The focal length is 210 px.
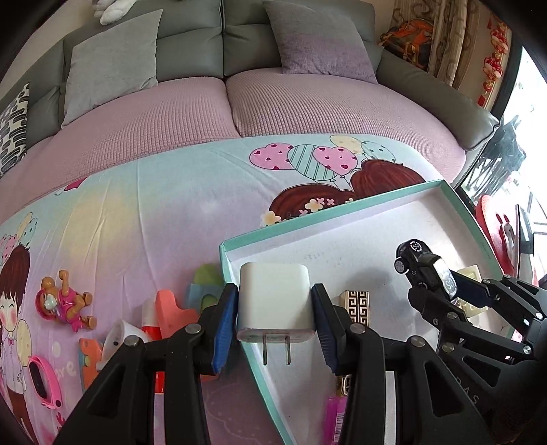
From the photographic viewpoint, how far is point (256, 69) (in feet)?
1.968

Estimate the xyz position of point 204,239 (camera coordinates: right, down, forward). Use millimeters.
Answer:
(-61, 4, 183)

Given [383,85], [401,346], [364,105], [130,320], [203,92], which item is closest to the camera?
[401,346]

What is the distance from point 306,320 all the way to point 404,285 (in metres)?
0.121

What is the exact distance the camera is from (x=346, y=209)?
6.91 inches

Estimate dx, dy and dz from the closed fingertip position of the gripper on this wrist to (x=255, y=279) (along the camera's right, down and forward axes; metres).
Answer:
(-0.009, -0.011, -0.019)

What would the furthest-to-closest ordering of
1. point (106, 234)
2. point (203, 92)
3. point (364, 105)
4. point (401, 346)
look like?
point (203, 92) > point (364, 105) > point (106, 234) > point (401, 346)

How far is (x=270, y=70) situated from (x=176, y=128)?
0.491m

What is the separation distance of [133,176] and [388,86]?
1.019 meters

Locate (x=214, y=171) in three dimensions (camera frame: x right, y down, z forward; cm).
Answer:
(-6.9, -7.6, 23.3)

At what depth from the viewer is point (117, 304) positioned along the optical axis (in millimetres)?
142

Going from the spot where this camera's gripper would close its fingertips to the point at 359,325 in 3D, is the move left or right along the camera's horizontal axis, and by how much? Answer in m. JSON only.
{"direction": "right", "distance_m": 0.036}

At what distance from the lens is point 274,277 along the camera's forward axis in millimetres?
113

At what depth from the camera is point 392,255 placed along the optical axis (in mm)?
178

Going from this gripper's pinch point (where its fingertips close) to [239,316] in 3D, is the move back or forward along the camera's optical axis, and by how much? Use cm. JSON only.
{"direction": "back", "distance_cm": 2.9}

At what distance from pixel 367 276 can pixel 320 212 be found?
6.9 centimetres

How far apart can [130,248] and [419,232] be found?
0.305 m

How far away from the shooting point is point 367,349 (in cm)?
6.2

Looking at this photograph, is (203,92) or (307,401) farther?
(203,92)

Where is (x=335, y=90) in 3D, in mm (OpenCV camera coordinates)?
(167, -386, 442)

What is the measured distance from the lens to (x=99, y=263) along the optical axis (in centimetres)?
15.9

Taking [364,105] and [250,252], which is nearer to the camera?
[250,252]

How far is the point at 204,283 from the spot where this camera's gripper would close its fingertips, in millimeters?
52

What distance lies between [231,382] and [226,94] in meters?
0.663

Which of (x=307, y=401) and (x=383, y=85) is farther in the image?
(x=383, y=85)

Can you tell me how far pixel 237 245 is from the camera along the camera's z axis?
0.155 m

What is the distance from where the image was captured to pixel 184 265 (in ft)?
0.552
